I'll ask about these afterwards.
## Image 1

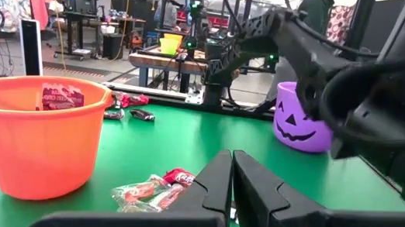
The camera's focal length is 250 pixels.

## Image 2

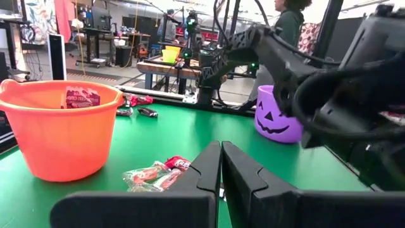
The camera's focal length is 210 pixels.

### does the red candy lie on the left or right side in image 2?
Left.

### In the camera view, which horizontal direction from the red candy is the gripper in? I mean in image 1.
Right.

